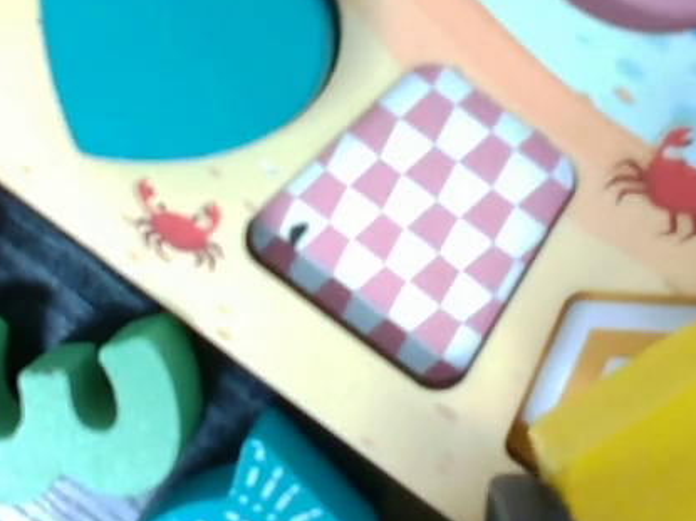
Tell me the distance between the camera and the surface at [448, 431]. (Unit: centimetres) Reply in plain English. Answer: About 10.7 centimetres.
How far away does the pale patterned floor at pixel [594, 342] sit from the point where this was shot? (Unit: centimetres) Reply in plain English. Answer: About 10.2 centimetres from the camera.
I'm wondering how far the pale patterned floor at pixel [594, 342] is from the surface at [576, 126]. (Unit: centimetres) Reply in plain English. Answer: That's roughly 2.2 centimetres.
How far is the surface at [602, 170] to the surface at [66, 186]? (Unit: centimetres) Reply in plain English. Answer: 5.1 centimetres
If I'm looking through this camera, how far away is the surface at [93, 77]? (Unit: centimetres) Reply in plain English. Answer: The depth is 9.1 centimetres.
